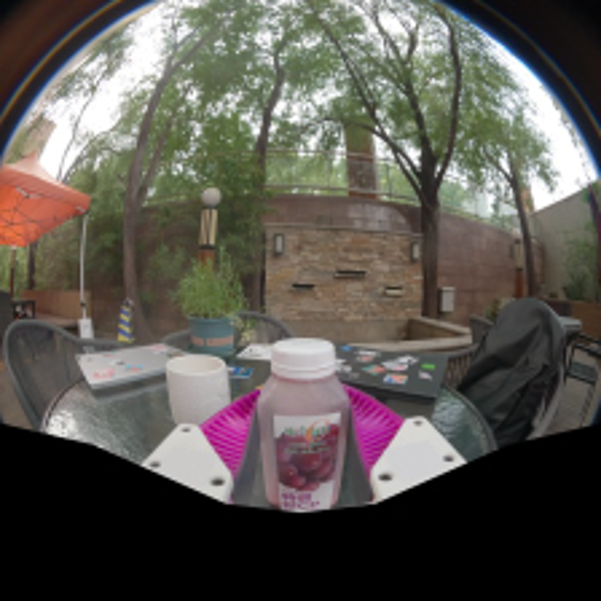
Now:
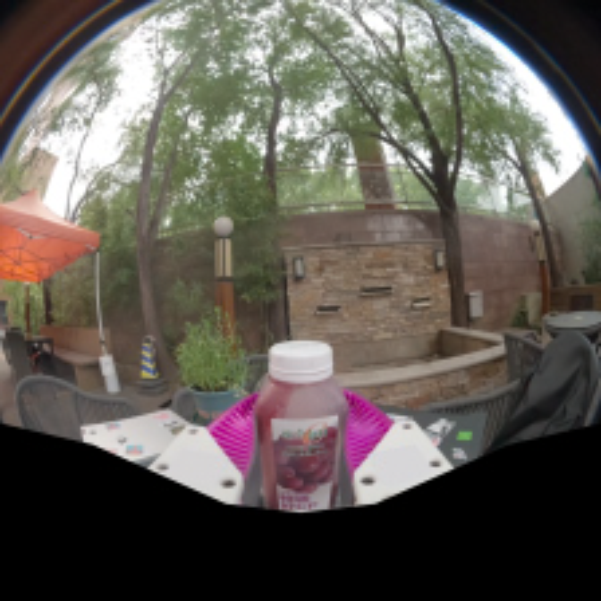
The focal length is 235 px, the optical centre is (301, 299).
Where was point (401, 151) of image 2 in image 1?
[391, 147]
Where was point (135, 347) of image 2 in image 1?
[112, 312]
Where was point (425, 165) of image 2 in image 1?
[413, 162]
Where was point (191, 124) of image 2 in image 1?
[189, 98]
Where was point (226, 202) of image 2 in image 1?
[214, 176]
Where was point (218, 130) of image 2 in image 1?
[214, 106]
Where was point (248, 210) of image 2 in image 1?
[235, 185]
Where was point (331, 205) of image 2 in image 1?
[315, 189]
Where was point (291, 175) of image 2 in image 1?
[279, 157]
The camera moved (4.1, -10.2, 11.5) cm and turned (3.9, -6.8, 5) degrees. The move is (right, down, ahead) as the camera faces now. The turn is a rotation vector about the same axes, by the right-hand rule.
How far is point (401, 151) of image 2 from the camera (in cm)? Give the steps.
Match in image 1: (391, 147)
Lens distortion: too large to triangulate
Depth ≈ 279.4 cm
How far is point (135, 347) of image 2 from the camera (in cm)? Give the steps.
Match in image 1: (112, 312)
Lens distortion: too large to triangulate
Depth ≈ 272.4 cm
